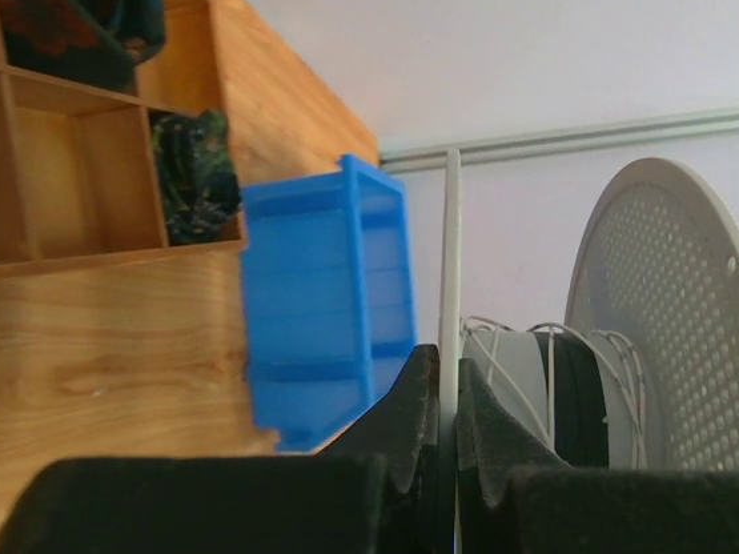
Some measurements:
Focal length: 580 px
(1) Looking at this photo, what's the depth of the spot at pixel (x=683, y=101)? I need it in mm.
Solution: 775 mm.
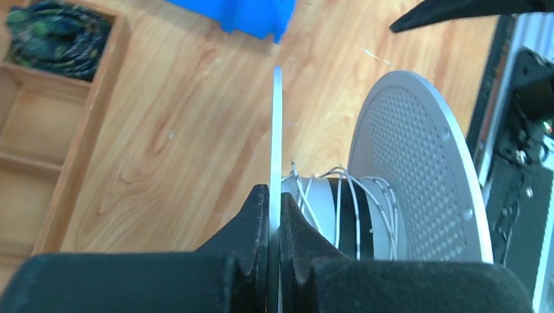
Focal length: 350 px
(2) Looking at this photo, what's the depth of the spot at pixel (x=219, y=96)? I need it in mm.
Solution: 421 mm.
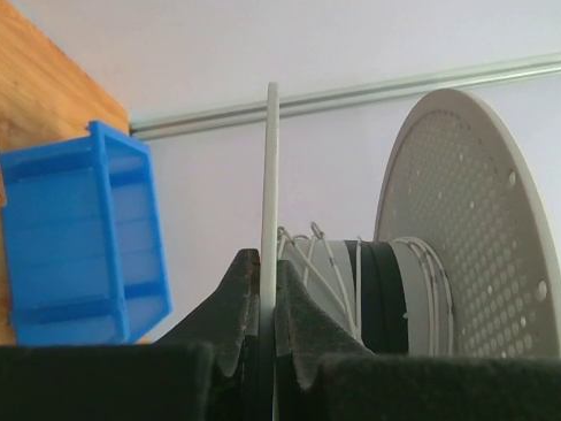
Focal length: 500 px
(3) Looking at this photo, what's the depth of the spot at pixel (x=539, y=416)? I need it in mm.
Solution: 32 mm.
